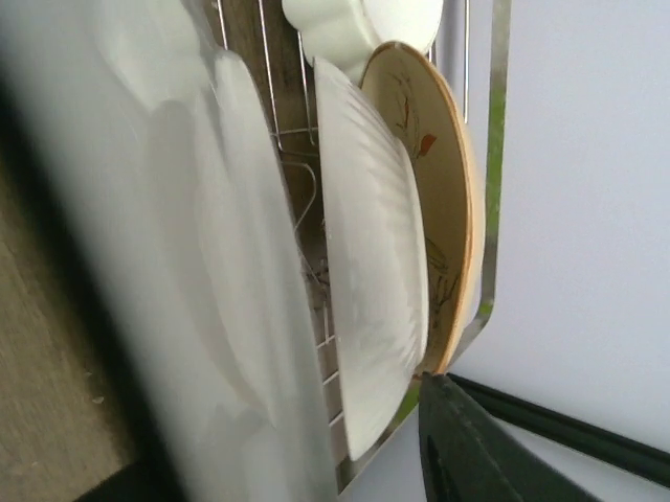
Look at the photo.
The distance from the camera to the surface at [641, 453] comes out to 486mm.
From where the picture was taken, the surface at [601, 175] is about 410mm away.
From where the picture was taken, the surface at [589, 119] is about 397mm away.
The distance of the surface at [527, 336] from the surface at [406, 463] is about 233mm.
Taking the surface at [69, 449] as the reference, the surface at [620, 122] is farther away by 164mm.
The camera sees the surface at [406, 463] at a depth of 539mm.
